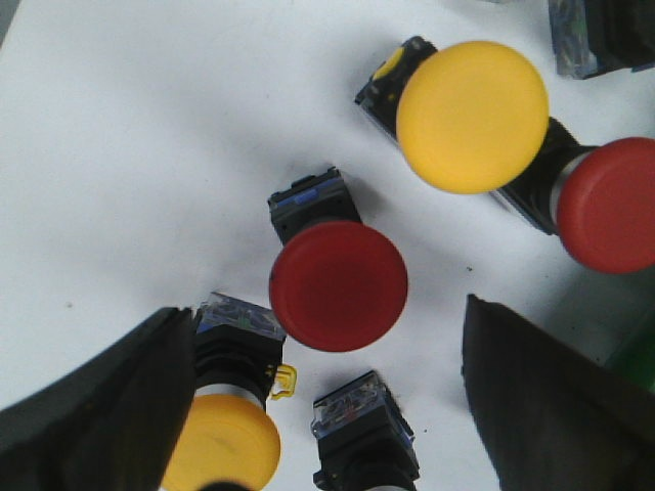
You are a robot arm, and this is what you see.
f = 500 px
Which has the larger distance to the camera, the red button near <338, 284> or the white desk near <134, 154>? Reply in plain English.
Of the red button near <338, 284> and the white desk near <134, 154>, the one with the larger depth is the white desk.
The surface at <613, 158> vs the surface at <112, 421>: is the first one farther from the camera? Yes or no?
Yes
Estimate the distance that separates the white desk near <134, 154> and the red button near <338, 284>. [centimeters] Reply in plain English.
A string stretched from the white desk near <134, 154> to the red button near <338, 284> would measure 10.7 centimetres.
Need depth of the surface at <540, 15> from the camera. [centimeters] Reply in plain English.
The range from the camera to the surface at <540, 15> is 19.5 centimetres.
which is nearer, the surface at <513, 347> or the surface at <443, 359>
Reply in plain English.
Measured from the camera, the closer of the surface at <513, 347> and the surface at <443, 359> is the surface at <513, 347>.
Estimate the distance between the camera and the surface at <60, 35>. [centimeters] Reply in plain English.
The surface at <60, 35> appears at a camera distance of 18.2 centimetres.
How far is the surface at <175, 140> from where the picture was taken? [centimeters] Reply in plain English.
By my estimate, the surface at <175, 140> is 19.5 centimetres from the camera.
Say how far the surface at <112, 421> is from the surface at <175, 140>. [centimeters] Reply in plain English.
In the real scene, the surface at <112, 421> and the surface at <175, 140> are separated by 13.7 centimetres, point to point.
